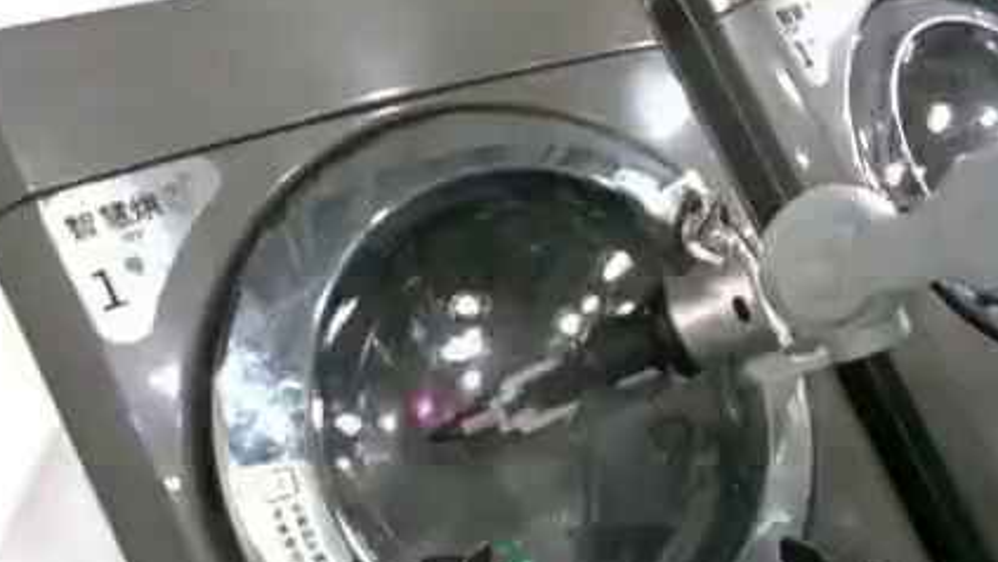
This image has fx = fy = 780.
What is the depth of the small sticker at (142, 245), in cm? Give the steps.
True size: about 10.3 cm
Edges: (124, 174), (158, 302)
Apparent size = sqrt((158 - 124)^2 + (302 - 174)^2) = 132 px
Distance = focal length * true size / apparent size = 780 * 10.3 / 132 = 60.9 cm
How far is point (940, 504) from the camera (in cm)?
79.7
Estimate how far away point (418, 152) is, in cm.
65.7
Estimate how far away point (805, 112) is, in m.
0.941
